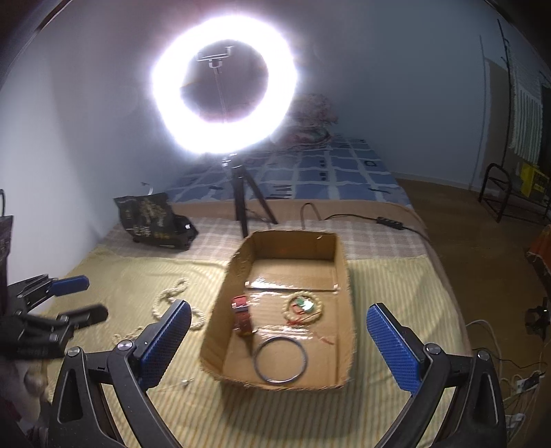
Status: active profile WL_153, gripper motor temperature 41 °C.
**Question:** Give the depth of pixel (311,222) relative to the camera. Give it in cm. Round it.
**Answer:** 52 centimeters.

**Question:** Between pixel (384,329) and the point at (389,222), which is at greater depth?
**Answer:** The point at (389,222).

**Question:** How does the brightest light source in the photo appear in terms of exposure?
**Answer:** The glowing ring is overexposed and looks pure white.

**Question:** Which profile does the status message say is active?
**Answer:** The active profile is WL_153.

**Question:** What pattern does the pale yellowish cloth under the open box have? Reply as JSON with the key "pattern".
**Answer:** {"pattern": "striped"}

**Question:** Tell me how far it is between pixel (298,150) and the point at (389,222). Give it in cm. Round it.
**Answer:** 79 centimeters.

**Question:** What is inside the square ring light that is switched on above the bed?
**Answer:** The light is round, not square, and part of its stand shows through the middle.

